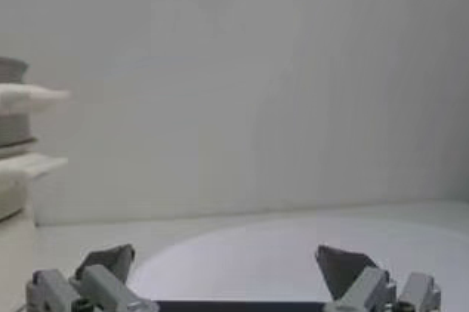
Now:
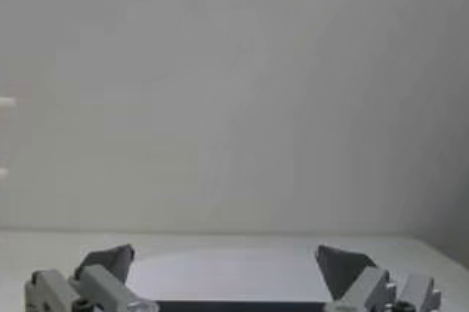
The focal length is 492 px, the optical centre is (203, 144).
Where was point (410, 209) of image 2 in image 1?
[451, 170]
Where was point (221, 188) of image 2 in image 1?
[261, 166]
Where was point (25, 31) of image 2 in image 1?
[60, 32]
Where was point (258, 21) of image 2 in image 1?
out of view
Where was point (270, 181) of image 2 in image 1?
[308, 154]
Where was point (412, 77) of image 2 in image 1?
[441, 39]
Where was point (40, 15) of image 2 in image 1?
[73, 15]
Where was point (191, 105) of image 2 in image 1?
[225, 88]
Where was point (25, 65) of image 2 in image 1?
[63, 65]
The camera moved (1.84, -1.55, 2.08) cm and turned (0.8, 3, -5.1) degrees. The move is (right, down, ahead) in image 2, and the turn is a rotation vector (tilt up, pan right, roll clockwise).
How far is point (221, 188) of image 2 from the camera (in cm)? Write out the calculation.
Match in image 1: (261, 166)
Lens distortion: small
Without the rotation = (261, 166) rotated by (-0.8, -3, 5.1) degrees = (233, 177)
Parallax in x = 233 − 221 = 12 px
Pixels from centre = 233 − 203 = 30 px
Depth = (focal length × move right − pixels from centre × move ahead) ÷ parallax = (492 × 1.84 − 30 × 2.08) ÷ 12 = (905.28 − 62.4) ÷ 12 = 842.88 ÷ 12 = 70.2 cm
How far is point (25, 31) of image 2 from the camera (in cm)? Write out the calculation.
Match in image 1: (60, 32)
Lens distortion: small
Without the rotation = (60, 32) rotated by (-0.8, -3, 5.1) degrees = (43, 24)
Parallax in x = 43 − 25 = 18 px
Pixels from centre = 43 − 203 = -160 px
Depth = (focal length × move right − pixels from centre × move ahead) ÷ parallax = (492 × 1.84 − (-160) × 2.08) ÷ 18 = (905.28 − (-332.8)) ÷ 18 = 1238.08 ÷ 18 = 68.8 cm
